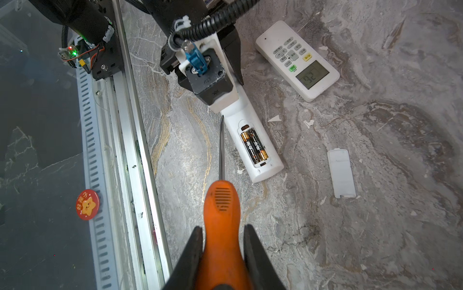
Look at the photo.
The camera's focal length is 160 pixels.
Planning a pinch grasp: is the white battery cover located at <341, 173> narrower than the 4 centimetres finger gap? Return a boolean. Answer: True
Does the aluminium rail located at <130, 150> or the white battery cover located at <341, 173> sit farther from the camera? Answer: The aluminium rail
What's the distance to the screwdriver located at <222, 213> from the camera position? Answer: Approximately 8.2 centimetres
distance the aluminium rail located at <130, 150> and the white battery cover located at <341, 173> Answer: Approximately 34.0 centimetres
